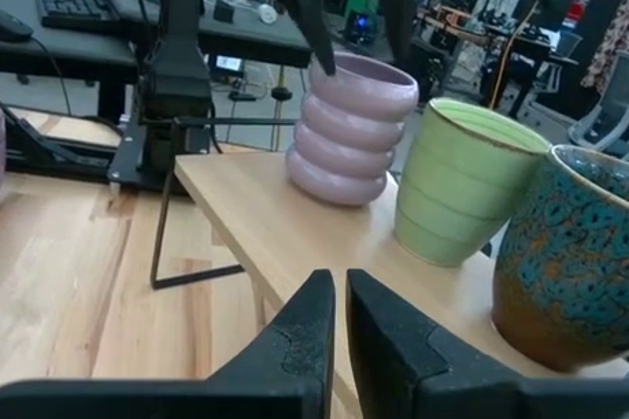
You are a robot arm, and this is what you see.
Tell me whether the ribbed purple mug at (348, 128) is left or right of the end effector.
Right.
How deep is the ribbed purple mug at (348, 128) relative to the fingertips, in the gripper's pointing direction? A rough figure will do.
25 cm.
